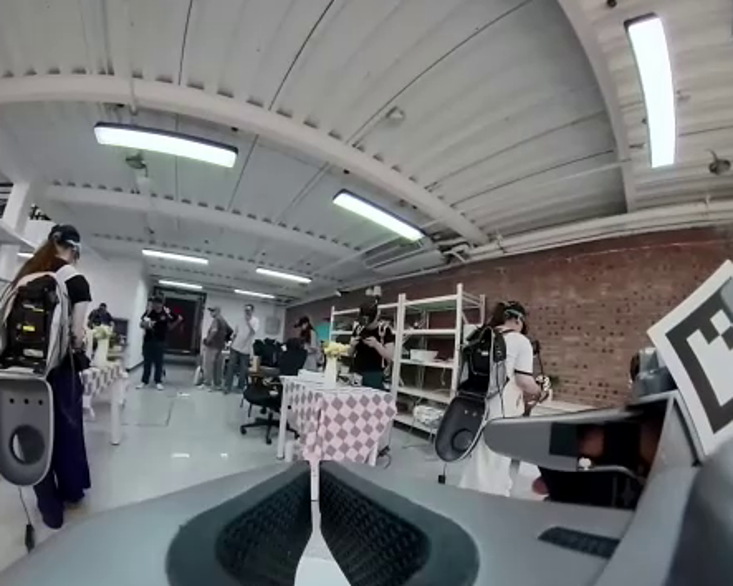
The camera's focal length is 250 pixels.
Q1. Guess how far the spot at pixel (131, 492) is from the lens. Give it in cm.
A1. Roughly 80.3 centimeters from the viewpoint.

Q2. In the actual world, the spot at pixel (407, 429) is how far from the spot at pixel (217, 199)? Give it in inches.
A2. approx 171.1 inches

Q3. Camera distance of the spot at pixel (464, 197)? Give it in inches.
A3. I'd say 117.9 inches.

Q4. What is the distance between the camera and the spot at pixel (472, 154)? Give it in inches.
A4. 91.1 inches.

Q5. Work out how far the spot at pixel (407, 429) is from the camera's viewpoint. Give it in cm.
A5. The spot at pixel (407, 429) sits about 345.4 centimeters away.

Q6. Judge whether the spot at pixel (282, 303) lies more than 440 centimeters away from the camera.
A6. Yes

